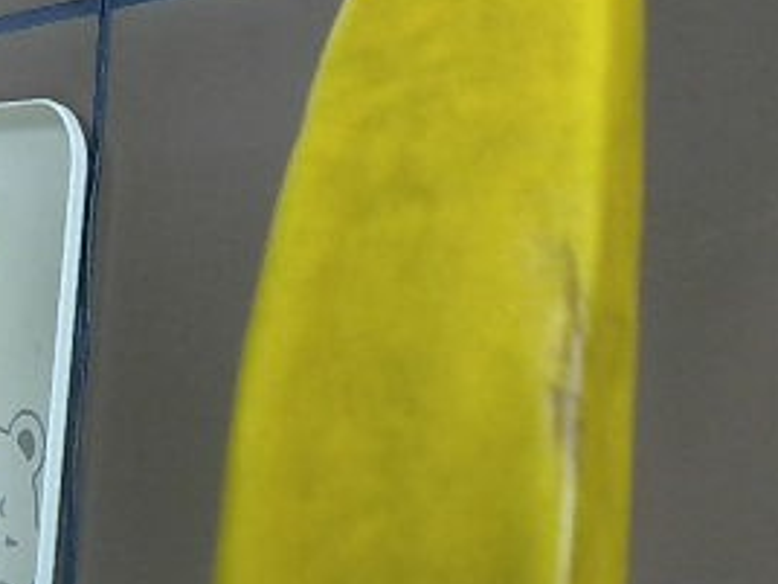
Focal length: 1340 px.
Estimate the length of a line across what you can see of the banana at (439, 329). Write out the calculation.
Actual size ≈ 3.8 cm
Opposite edges: (250, 321), (633, 339)
Size in pixels = √((633 - 250)² + (339 - 321)²) = 383 px
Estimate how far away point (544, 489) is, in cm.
11.5
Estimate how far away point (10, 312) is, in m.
0.697
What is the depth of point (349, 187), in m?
0.135
